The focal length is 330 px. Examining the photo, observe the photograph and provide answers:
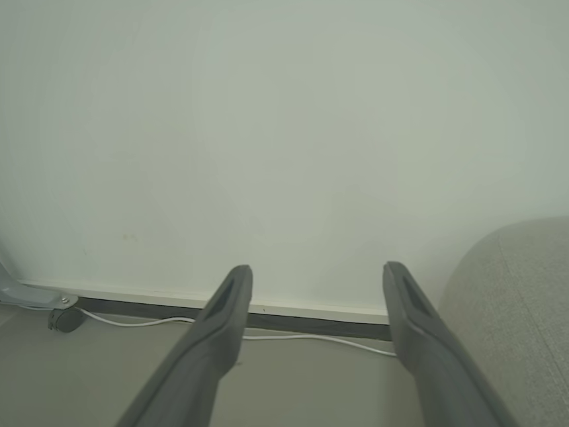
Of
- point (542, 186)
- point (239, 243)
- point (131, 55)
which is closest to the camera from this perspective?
point (542, 186)

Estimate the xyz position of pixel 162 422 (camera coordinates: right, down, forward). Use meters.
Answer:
(-0.022, 0.038, 0.057)

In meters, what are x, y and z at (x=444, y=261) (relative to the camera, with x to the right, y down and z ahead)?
(0.263, 0.078, 0.513)

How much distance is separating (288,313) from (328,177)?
0.972 ft

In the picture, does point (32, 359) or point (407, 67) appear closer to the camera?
point (407, 67)

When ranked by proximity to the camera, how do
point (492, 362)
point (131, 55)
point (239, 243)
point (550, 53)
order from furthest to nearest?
point (239, 243) > point (131, 55) > point (550, 53) > point (492, 362)

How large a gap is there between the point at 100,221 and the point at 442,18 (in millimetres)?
661

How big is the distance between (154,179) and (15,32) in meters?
0.284

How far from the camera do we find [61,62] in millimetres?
527

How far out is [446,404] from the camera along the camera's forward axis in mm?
59

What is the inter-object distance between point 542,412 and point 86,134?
26.67 inches

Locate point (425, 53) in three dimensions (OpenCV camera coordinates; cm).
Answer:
(16.9, -19.2, 39.3)

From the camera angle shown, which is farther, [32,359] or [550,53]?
[32,359]

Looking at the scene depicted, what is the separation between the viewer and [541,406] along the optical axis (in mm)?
160

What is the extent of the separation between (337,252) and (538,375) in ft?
1.286

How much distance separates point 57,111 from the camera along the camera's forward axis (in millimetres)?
570

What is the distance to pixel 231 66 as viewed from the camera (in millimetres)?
464

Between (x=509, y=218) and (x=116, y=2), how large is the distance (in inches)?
24.55

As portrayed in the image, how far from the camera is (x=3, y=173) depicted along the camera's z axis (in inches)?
26.32

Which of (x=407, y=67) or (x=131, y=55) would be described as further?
(x=131, y=55)

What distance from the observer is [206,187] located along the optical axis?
566 mm

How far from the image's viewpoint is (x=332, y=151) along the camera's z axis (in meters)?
0.480

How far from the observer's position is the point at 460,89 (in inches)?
15.69
